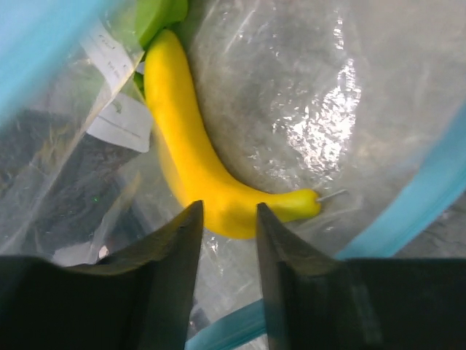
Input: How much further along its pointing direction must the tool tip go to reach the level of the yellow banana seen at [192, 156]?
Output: ~4.2 centimetres.
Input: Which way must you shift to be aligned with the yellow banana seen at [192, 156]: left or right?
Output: Left.
